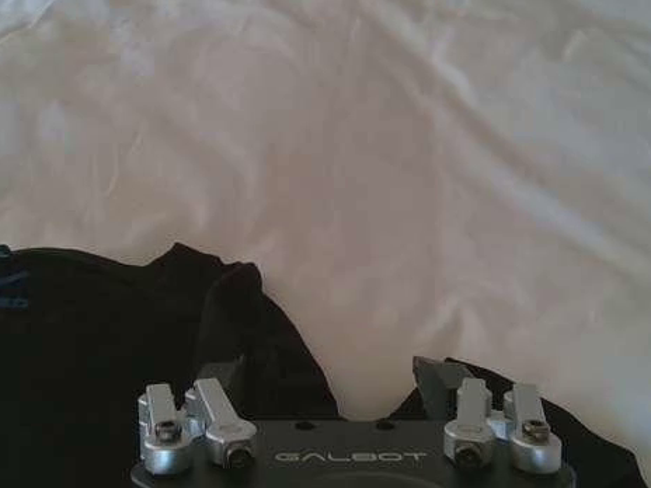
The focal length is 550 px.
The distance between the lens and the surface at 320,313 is 30.4 centimeters.
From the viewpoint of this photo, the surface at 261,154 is 38.7 centimeters away.
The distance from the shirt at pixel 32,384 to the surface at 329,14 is 41.8 centimeters.
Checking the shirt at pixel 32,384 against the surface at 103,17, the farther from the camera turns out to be the surface at 103,17.
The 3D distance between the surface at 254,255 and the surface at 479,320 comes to 13.3 centimeters.
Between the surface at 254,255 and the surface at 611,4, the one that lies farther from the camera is the surface at 611,4.
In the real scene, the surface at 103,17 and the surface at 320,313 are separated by 40.8 centimeters, point to point.
